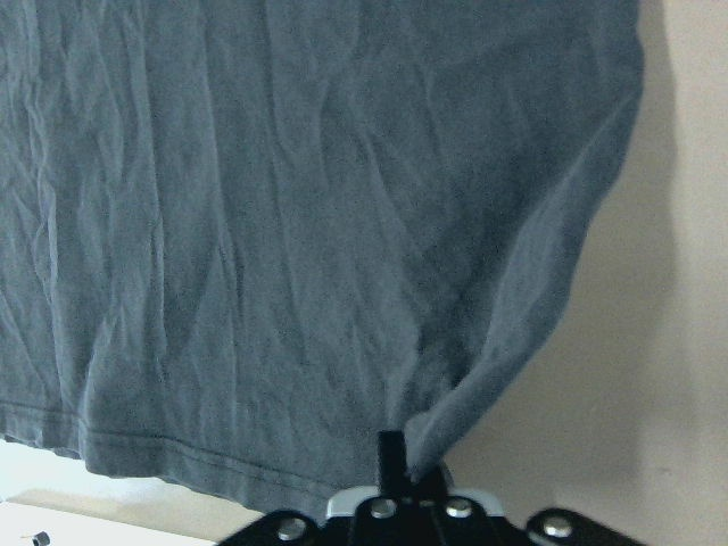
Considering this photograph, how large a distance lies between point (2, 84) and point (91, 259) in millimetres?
109

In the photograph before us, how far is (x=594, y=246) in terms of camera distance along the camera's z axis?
0.163 m

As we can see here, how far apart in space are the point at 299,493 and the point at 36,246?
0.641 ft

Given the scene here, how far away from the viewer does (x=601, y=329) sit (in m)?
0.166

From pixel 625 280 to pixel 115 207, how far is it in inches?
8.73

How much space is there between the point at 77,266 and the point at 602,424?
0.251m

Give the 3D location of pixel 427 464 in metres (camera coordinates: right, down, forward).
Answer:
(0.016, 0.050, 0.135)

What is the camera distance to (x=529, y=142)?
167 mm

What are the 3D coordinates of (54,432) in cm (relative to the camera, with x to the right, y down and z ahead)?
(-18.1, 9.4, 30.5)

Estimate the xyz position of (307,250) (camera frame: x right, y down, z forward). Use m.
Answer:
(-0.023, -0.008, 0.208)

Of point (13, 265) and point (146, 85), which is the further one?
point (13, 265)

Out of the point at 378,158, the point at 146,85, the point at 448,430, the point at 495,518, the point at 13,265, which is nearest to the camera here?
the point at 495,518

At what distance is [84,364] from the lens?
0.279 meters

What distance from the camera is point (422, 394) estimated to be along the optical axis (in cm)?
19.3

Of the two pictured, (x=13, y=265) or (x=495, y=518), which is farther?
(x=13, y=265)

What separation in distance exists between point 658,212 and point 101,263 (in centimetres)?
24.4

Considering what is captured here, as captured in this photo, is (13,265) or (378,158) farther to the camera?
(13,265)

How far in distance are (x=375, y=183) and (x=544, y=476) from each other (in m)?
0.119

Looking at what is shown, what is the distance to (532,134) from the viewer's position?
0.545 feet

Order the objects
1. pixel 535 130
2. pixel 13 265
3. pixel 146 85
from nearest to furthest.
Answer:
1. pixel 535 130
2. pixel 146 85
3. pixel 13 265

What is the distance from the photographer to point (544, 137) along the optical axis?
6.51 inches

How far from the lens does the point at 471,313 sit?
0.186 metres

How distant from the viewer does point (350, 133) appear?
0.192m
